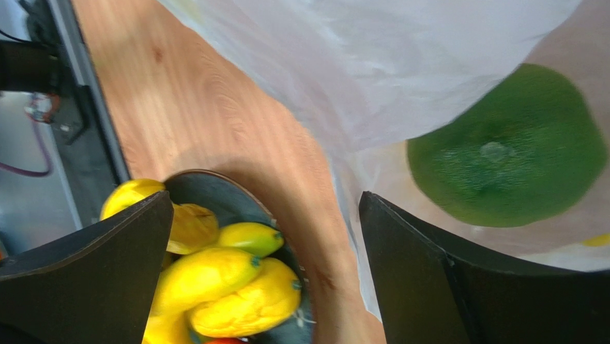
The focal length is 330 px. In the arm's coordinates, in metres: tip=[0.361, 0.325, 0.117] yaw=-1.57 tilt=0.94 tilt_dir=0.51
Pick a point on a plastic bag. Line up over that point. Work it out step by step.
Plastic bag: pixel (379, 55)
Spot straight below the gripper: (354, 179)
Offset right in the image ≈ 0.017 m
Offset up in the image ≈ 0.081 m
Image right, in the arm's axes = (cos(yaw), sin(yaw)) = (cos(-1.57), sin(-1.57)) = (0.001, -1.000)
Image up, in the arm's axes = (-sin(yaw), cos(yaw)) = (1.000, 0.001)
Move = offset right * image right + offset up * image up = 0.017 * (0.001, -1.000) + 0.081 * (1.000, 0.001) = (0.081, -0.017) m
Goal = tip + move = (0.361, 0.325) + (0.081, -0.017) = (0.442, 0.308) m
Distance to move = sqrt(0.081^2 + (-0.017)^2) = 0.083 m
Lined up before moving (within 0.02 m)? 0.083 >= 0.02, so no
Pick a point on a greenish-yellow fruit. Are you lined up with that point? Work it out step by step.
Greenish-yellow fruit: pixel (507, 166)
Spot straight below the gripper: (354, 179)
Offset right in the image ≈ 0.087 m
Offset up in the image ≈ 0.014 m
Image right, in the arm's axes = (cos(yaw), sin(yaw)) = (cos(-1.57), sin(-1.57)) = (0.001, -1.000)
Image up, in the arm's axes = (-sin(yaw), cos(yaw)) = (1.000, 0.001)
Move = offset right * image right + offset up * image up = 0.087 * (0.001, -1.000) + 0.014 * (1.000, 0.001) = (0.014, -0.087) m
Goal = tip + move = (0.361, 0.325) + (0.014, -0.087) = (0.375, 0.238) m
Distance to move = sqrt(0.014^2 + (-0.087)^2) = 0.088 m
Lined up (within 0.02 m)? 0.088 >= 0.02, so no
